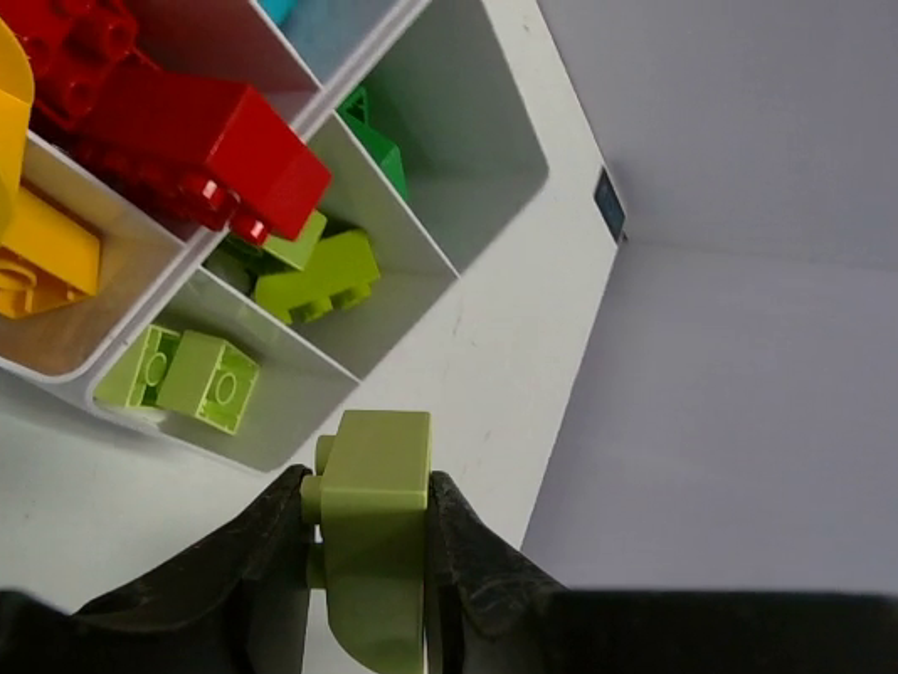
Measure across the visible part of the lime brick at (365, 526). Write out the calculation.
Physical size ≈ 5.6 cm
Endpoints: (362, 665), (368, 411)
Apparent size = √((368 - 362)² + (665 - 411)²) = 254 px
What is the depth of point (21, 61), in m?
0.123
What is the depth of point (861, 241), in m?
0.615
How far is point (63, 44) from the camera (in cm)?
14.7
